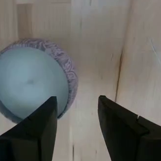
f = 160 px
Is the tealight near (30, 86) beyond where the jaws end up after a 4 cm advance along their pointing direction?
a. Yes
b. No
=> b. No
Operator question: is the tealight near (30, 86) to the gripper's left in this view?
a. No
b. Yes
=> b. Yes
